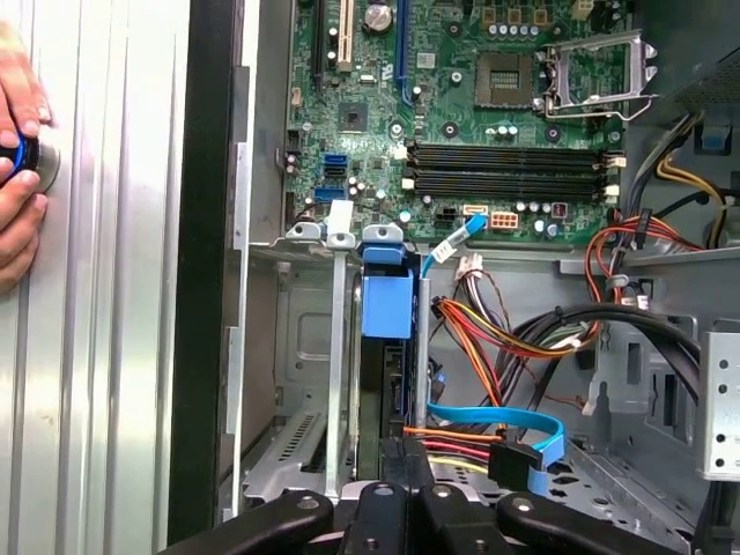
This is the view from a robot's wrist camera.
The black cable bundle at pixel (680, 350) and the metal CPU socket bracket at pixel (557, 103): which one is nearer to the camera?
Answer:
The black cable bundle sits closer.
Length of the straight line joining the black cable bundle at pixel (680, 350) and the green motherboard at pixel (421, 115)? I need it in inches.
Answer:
That's roughly 9 in.
